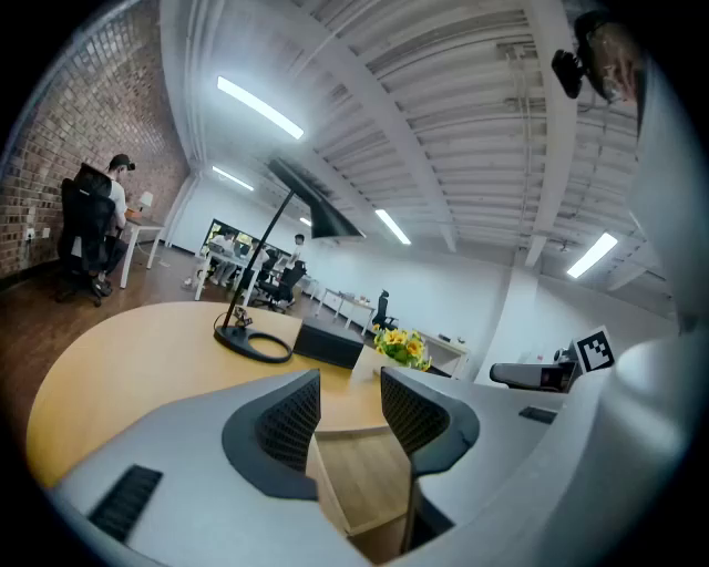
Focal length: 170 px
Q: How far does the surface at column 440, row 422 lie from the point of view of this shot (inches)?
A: 2 in
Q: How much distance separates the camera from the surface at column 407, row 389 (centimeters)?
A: 8 cm
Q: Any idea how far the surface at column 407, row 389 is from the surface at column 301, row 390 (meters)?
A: 0.06 m
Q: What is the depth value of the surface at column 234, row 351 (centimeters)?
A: 33 cm
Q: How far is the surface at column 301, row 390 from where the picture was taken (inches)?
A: 3 in
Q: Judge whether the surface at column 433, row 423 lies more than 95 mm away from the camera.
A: no
